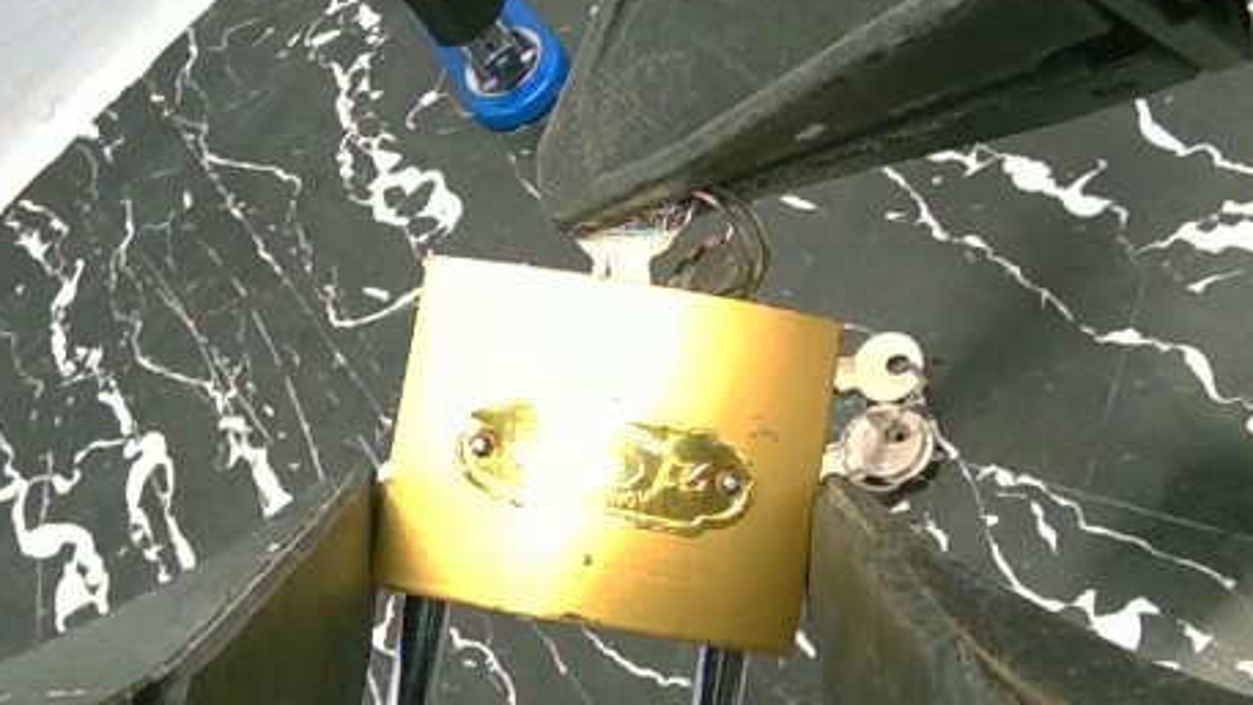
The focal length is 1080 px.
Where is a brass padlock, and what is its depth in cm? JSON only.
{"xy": [610, 443], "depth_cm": 14.2}
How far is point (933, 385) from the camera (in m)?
0.264
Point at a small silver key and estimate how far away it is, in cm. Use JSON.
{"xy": [884, 368], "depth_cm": 26.9}
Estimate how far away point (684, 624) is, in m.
0.135
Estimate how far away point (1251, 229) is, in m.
0.248
